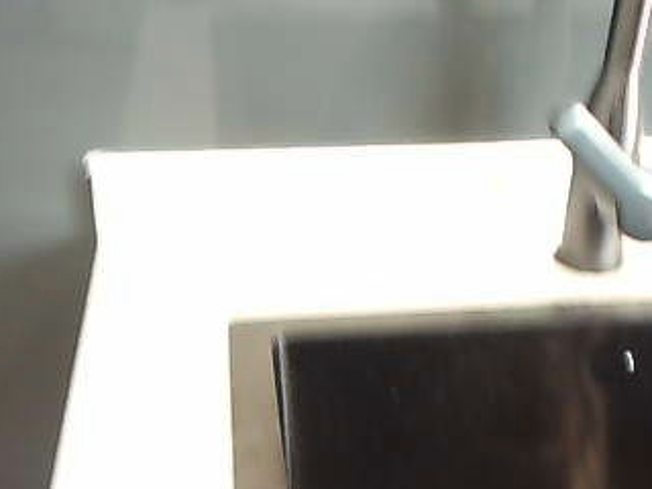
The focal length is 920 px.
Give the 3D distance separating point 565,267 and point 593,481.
approx 141 mm
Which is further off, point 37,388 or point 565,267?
Point 37,388 is farther.
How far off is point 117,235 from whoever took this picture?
Depth: 634 mm.
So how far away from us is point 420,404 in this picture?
That's 568 mm.
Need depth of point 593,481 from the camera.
About 620 mm from the camera.
